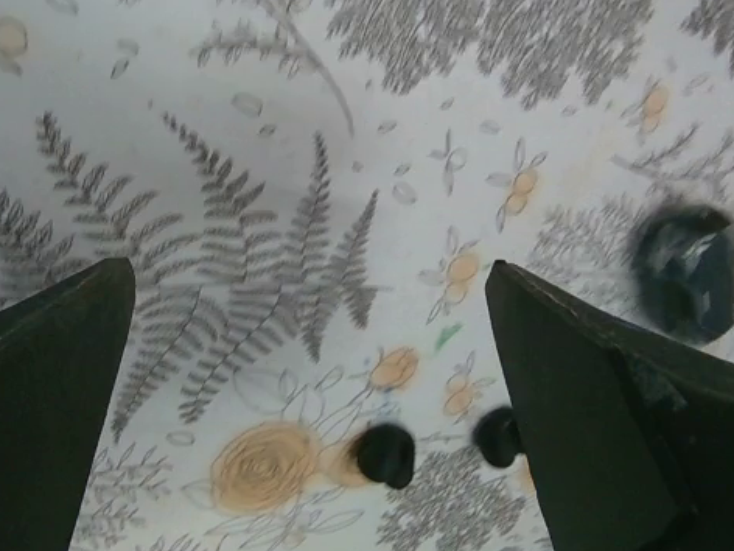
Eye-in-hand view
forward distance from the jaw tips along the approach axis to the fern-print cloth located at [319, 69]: 0.05 m
